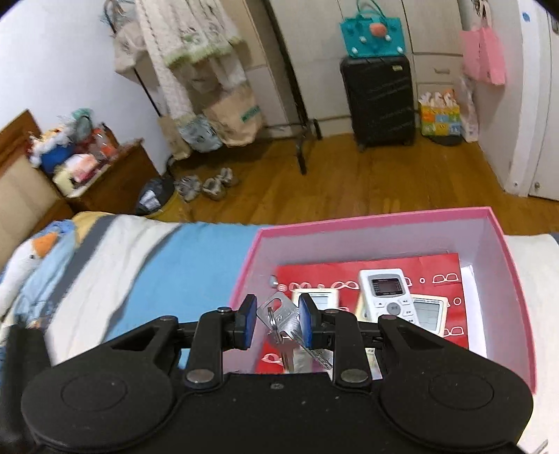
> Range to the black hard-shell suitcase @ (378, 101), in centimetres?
Roughly 112.6 cm.
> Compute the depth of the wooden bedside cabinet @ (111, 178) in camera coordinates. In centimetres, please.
101.0 cm.
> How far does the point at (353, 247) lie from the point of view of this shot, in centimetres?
31.1 cm.
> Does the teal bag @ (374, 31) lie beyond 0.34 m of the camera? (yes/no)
Yes.
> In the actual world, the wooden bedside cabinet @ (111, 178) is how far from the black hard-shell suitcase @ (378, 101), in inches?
approx 53.8 in
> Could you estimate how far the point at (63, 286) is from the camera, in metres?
About 0.601 m from the camera.
